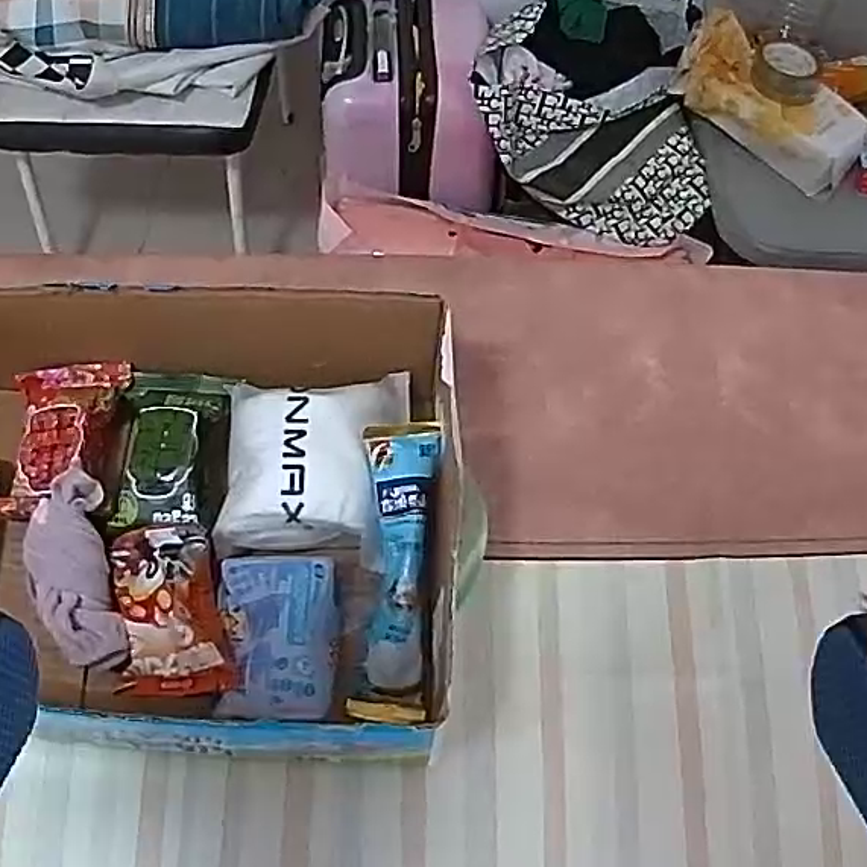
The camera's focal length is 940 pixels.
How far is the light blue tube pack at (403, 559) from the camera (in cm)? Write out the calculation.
Physical size ≈ 14.9 cm
Edges: (403, 425), (403, 690)
Apparent size = 690 - 425 = 265 px
Distance = focal length * physical size / apparent size = 940 * 14.9 / 265 = 52.9 cm
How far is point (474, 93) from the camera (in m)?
1.179
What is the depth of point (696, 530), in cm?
58.0
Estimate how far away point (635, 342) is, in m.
0.665
